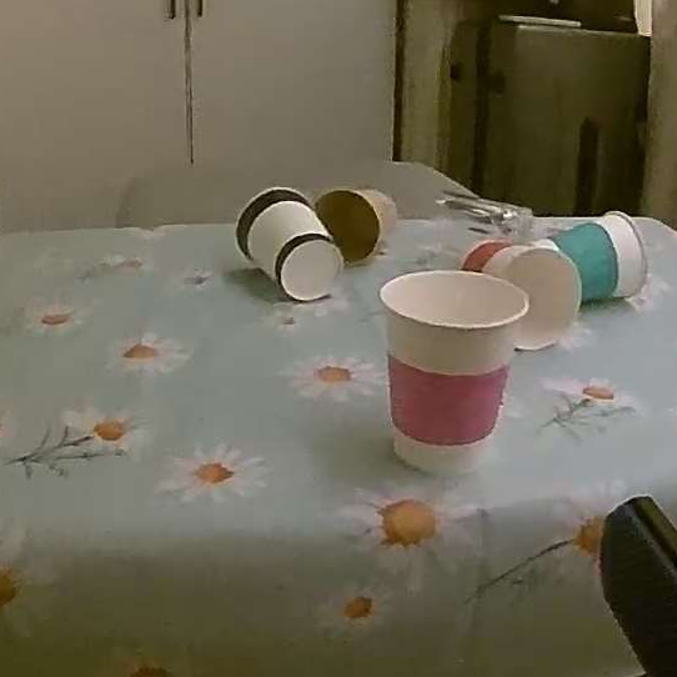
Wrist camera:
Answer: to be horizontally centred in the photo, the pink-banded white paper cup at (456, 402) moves left.
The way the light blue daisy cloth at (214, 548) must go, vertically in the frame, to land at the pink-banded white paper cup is up.
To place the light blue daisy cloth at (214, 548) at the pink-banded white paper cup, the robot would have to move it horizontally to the right in the image.
